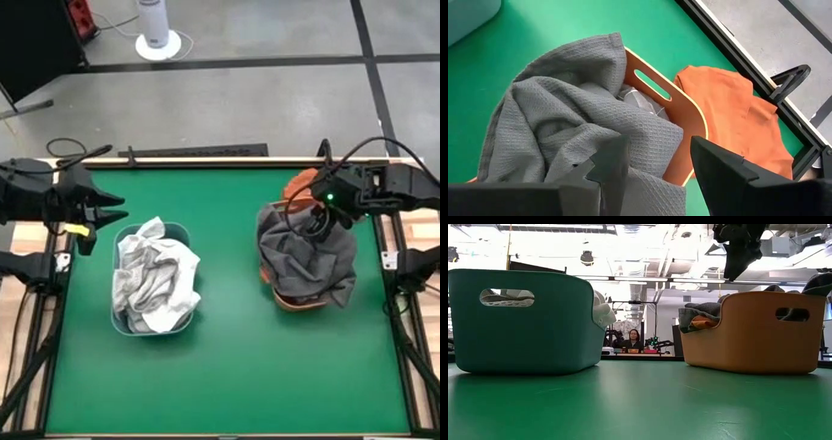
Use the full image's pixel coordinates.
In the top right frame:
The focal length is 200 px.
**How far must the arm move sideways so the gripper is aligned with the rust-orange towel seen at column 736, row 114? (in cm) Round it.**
right 16 cm

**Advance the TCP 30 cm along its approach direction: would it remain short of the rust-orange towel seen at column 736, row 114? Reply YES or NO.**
NO

